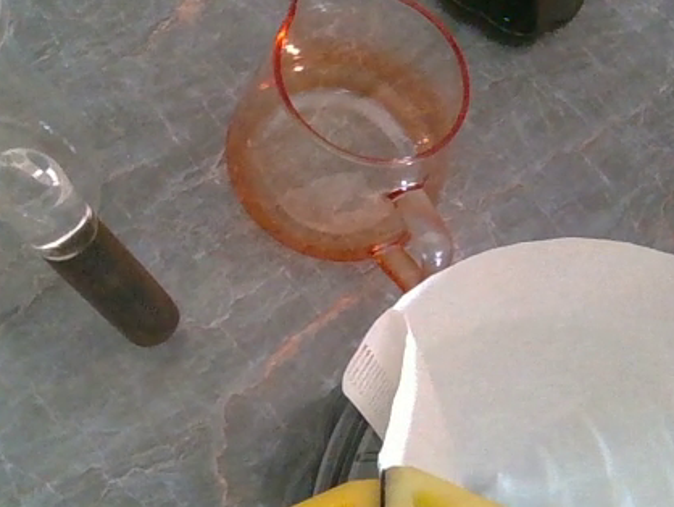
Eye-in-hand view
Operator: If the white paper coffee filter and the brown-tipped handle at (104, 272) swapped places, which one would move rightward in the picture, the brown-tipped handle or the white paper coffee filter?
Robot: the brown-tipped handle
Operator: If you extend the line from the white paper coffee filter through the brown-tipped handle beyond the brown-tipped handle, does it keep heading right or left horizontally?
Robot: left
